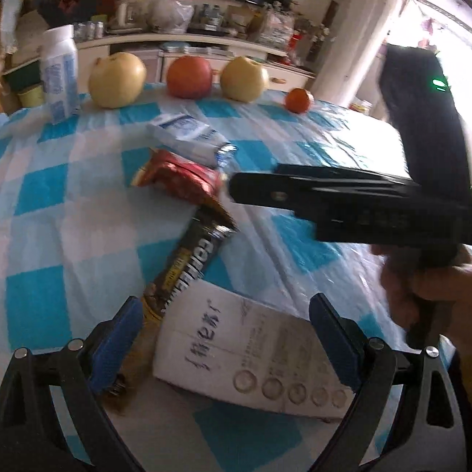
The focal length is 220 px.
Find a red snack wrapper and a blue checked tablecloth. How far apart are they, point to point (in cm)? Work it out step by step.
Red snack wrapper: at (181, 178), depth ~ 15.8 cm
Blue checked tablecloth: at (37, 225), depth ~ 12.8 cm
Gap in the image plane ~ 12.0 cm
Depth gap = 15.8 - 12.8 = 3.0 cm
Distance = sqrt(gap in the image plane**2 + depth gap**2) = sqrt(12.0**2 + 3.0**2) = 12.4 cm
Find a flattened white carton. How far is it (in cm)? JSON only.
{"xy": [252, 349], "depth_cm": 9.9}
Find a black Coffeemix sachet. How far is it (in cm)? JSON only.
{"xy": [190, 265], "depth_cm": 13.2}
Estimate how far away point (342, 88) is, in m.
1.29
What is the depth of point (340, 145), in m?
0.32
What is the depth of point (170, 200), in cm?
17.1
